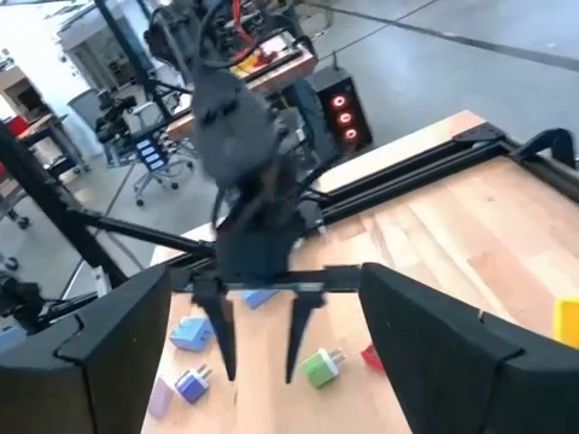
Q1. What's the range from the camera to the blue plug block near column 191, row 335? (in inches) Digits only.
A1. 23.5

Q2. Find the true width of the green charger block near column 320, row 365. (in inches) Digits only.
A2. 1.3

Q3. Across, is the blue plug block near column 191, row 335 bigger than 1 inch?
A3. yes

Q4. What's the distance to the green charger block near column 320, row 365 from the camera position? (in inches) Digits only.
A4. 17.6

